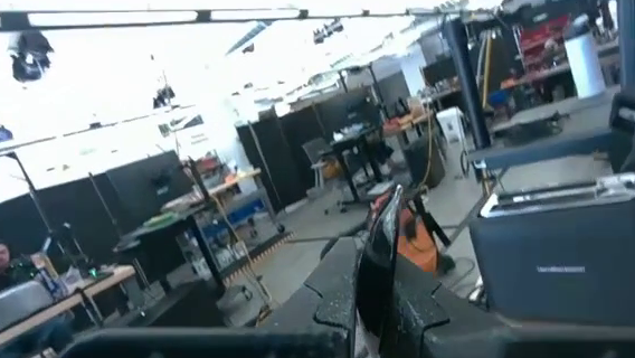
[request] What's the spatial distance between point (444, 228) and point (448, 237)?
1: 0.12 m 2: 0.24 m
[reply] 2
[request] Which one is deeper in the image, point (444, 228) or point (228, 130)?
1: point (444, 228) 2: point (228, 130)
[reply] 2
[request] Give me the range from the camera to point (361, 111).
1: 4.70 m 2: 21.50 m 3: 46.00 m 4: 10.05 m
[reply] 1
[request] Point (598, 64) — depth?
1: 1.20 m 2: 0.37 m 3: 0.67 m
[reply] 1
